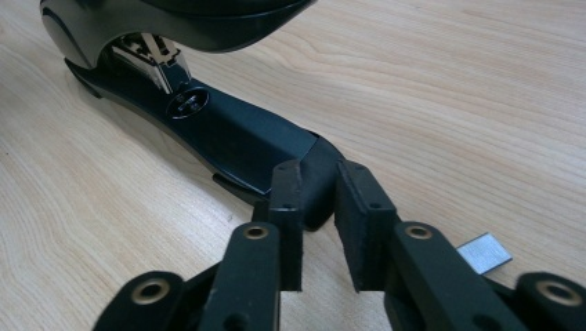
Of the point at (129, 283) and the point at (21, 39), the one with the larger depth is the point at (21, 39).
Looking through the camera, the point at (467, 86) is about 18.7 cm away.
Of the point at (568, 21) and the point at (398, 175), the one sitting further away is the point at (568, 21).
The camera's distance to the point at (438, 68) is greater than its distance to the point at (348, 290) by 7.9 cm.
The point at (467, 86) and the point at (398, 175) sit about 8.6 cm from each other.
